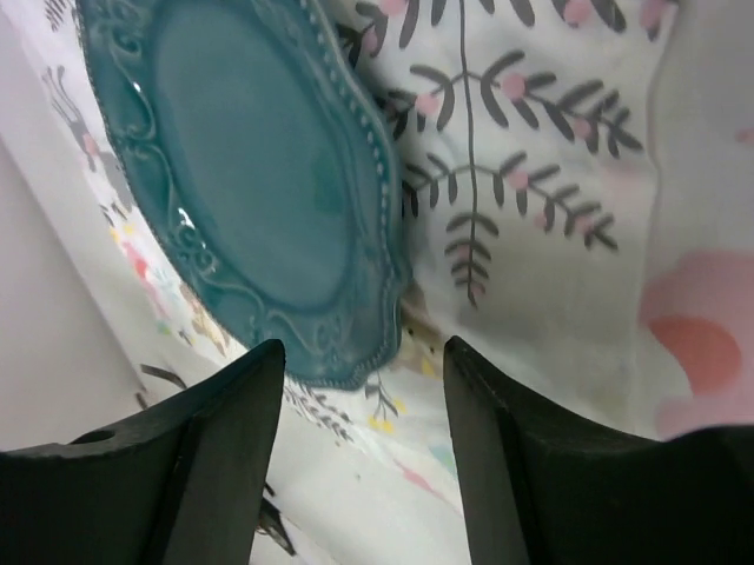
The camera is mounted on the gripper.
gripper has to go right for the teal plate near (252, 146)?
no
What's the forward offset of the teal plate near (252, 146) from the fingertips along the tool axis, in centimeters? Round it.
about 8 cm
